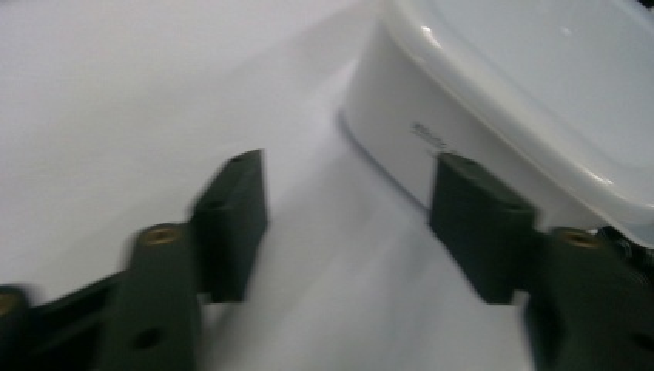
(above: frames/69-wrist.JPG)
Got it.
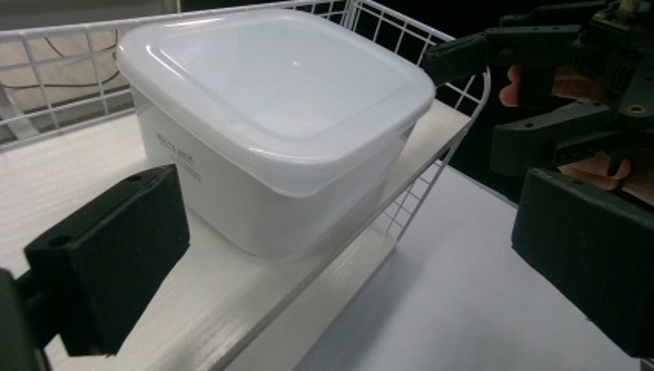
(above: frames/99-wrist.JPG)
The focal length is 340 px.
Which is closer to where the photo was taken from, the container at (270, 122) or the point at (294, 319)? container at (270, 122)
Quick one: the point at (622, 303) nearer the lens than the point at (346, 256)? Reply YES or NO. YES
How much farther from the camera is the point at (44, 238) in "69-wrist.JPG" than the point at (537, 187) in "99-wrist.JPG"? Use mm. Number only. 22
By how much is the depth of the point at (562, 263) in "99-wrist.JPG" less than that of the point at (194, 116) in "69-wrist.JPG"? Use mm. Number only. 61
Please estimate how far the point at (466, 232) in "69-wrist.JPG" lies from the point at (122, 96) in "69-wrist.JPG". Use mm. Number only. 134
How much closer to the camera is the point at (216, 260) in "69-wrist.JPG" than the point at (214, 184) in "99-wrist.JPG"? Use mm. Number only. 59
